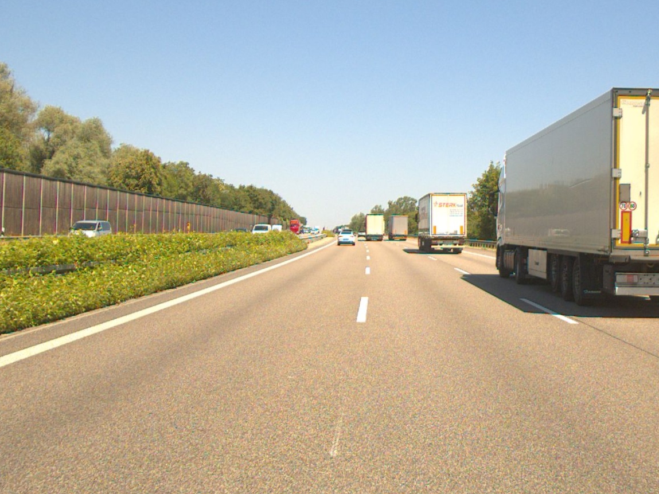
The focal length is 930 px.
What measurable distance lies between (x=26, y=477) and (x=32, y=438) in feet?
3.83

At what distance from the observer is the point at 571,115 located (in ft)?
65.6

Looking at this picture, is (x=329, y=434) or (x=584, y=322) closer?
(x=329, y=434)

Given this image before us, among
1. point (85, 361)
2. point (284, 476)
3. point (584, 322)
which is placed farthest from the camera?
point (584, 322)

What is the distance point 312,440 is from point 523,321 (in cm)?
955

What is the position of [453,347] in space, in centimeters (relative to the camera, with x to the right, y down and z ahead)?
(167, 129, 1238)

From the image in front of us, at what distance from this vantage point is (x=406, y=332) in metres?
14.2

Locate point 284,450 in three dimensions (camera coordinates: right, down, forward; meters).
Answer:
(-0.31, 1.38, 6.68)

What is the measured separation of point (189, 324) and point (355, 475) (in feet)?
32.4

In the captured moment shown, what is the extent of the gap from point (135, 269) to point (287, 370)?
45.2 feet

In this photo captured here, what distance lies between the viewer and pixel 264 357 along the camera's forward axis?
11.6 metres

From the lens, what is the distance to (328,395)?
8.79 meters

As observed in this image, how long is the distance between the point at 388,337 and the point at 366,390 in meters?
4.51

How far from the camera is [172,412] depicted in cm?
797

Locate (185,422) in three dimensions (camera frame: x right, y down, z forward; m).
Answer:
(-1.15, 1.34, 7.61)

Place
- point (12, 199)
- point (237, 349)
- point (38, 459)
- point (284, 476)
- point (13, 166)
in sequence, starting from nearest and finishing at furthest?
point (284, 476)
point (38, 459)
point (237, 349)
point (12, 199)
point (13, 166)

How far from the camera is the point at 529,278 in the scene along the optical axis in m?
25.9

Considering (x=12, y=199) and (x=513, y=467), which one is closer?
(x=513, y=467)

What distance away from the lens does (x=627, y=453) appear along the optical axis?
637cm

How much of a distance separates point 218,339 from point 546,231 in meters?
11.8

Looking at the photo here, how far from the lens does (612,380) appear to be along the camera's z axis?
31.2ft

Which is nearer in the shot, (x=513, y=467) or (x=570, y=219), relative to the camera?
(x=513, y=467)

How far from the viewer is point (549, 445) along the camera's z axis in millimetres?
6674
